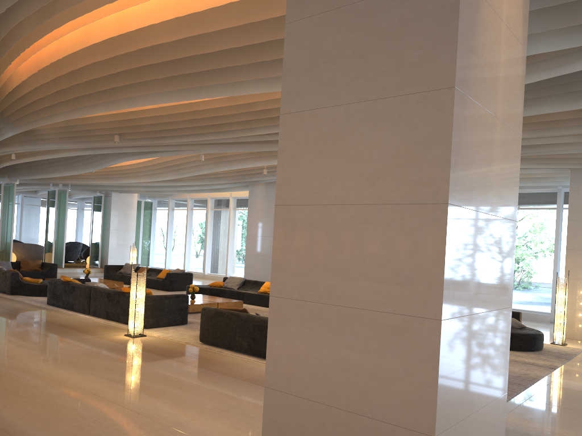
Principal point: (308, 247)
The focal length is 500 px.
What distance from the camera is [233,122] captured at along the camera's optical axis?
29.0ft

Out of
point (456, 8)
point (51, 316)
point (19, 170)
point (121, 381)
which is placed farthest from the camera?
point (19, 170)

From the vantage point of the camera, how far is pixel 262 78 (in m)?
6.31

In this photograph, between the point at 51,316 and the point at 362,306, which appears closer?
the point at 362,306

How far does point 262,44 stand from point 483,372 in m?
4.27

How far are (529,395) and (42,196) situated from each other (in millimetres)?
26738

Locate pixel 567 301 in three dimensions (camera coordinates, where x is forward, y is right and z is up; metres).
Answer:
(9.79, 5.03, -1.05)

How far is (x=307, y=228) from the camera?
3.28 meters

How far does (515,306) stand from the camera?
45.4 feet

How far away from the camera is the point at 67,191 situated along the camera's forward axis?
20600 millimetres

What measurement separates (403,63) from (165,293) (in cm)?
1310

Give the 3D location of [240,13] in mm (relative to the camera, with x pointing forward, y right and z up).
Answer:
(5158, -699, 2389)

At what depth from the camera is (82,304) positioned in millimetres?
10057

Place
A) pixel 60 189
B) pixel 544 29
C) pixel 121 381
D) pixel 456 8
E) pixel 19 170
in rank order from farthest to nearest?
pixel 60 189 → pixel 19 170 → pixel 121 381 → pixel 544 29 → pixel 456 8

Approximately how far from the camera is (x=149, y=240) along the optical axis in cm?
2393

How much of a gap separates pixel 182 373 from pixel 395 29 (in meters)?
4.64

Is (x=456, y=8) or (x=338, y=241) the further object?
(x=338, y=241)

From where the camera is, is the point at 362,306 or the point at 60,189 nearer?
the point at 362,306

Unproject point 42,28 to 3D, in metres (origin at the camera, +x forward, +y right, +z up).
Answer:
(6.01, -3.16, 2.61)

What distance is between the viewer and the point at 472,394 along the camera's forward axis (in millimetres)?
3101

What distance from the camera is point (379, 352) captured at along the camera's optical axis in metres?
2.91

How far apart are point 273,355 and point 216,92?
434 cm

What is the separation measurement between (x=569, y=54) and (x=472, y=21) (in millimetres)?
2827
